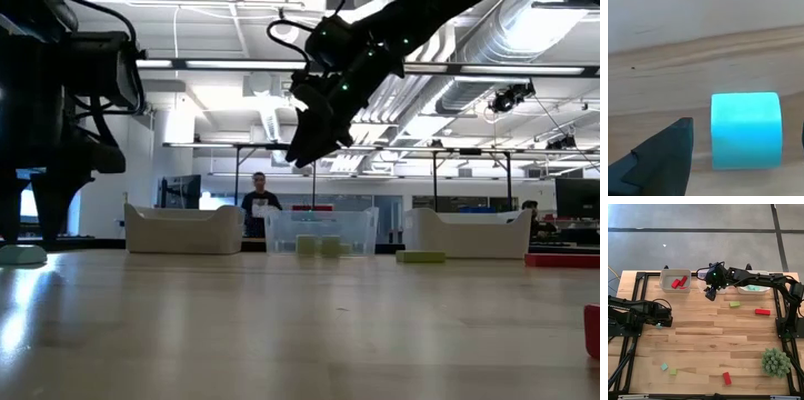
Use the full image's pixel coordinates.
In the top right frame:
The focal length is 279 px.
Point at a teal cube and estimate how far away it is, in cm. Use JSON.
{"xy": [745, 130], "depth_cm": 11.0}
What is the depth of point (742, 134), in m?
0.110
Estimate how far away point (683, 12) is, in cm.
11.5
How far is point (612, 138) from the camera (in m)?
0.130
